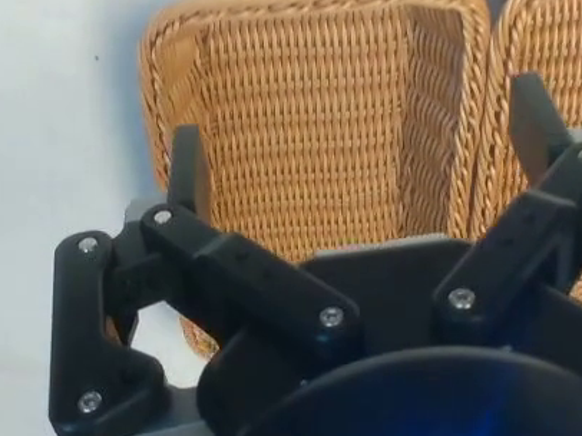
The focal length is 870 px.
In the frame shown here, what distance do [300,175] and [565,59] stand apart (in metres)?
0.18

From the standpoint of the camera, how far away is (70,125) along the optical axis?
0.58 m

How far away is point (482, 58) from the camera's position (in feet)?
1.65

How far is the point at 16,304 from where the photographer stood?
0.68 meters

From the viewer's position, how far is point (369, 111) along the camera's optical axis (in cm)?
58.0

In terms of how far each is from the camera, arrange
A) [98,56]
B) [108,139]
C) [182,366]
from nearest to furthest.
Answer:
[98,56] → [108,139] → [182,366]

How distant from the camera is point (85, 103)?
568 mm

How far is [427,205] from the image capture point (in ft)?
1.96

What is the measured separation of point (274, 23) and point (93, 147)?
0.15m

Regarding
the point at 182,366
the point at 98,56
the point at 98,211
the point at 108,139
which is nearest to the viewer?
the point at 98,56

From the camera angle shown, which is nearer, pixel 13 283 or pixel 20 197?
pixel 20 197

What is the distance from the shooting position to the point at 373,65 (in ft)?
1.83

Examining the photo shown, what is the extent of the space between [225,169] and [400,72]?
134 millimetres

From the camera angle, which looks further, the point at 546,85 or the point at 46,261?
the point at 46,261

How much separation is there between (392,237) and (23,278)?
0.28 metres

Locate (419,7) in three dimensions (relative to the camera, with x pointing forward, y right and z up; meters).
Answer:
(0.524, 0.075, 0.124)

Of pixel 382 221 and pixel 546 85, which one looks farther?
pixel 382 221

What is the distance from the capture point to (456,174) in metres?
0.55

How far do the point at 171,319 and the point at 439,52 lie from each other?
31.2cm

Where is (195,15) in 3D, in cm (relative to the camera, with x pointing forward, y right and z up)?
(46.5, -5.1, 10.8)

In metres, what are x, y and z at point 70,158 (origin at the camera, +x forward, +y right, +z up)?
(0.594, -0.151, 0.041)

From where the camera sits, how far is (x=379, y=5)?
473 millimetres

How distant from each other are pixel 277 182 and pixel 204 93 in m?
0.09
